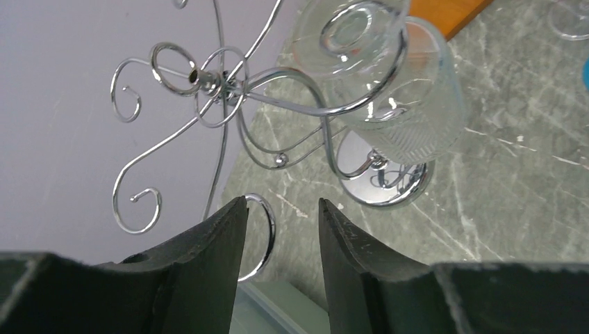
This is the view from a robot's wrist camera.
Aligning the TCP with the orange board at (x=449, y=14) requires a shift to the right.
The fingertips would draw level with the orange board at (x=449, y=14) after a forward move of 14 inches.
